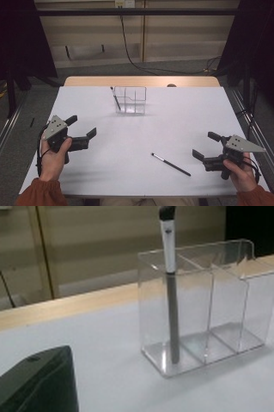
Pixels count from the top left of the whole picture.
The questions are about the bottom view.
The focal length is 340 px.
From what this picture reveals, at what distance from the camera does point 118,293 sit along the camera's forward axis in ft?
1.711

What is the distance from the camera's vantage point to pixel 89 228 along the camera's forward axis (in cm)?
151.3

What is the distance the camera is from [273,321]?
0.392 m

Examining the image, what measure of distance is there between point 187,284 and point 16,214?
48.31 inches

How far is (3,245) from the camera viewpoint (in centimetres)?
136.8

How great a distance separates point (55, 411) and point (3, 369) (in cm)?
27.0

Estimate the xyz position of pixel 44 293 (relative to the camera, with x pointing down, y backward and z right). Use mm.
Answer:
(-62, -1531, -389)

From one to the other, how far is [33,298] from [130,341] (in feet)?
4.090

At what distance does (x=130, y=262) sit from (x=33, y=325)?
1308 millimetres

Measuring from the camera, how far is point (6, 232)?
1357 mm

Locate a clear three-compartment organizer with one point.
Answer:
[229, 298]

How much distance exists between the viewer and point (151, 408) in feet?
0.883

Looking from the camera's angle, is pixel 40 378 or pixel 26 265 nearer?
pixel 40 378

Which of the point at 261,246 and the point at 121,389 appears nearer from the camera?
the point at 121,389

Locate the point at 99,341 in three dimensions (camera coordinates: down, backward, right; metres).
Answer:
(0.035, -0.364, -0.038)

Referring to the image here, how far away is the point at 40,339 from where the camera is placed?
0.369 m

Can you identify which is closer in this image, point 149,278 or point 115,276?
point 149,278

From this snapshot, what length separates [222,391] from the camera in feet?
0.930
